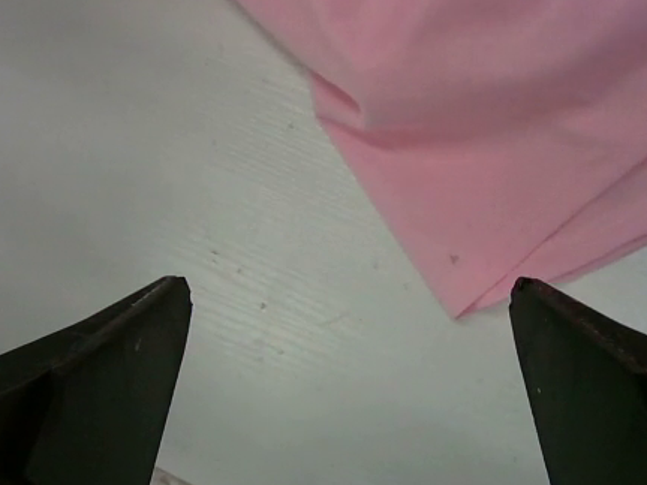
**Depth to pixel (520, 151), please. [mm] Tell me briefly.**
The depth of pixel (520, 151) is 255 millimeters.

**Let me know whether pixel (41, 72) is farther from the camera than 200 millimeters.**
yep

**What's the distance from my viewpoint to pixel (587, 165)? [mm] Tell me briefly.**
Looking through the camera, pixel (587, 165) is about 249 millimeters away.

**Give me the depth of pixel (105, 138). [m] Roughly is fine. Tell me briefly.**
From the viewpoint of this photo, pixel (105, 138) is 0.30 meters away.

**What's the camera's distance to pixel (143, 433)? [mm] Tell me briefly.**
Pixel (143, 433) has a depth from the camera of 122 millimeters.

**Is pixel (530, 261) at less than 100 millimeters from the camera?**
nope

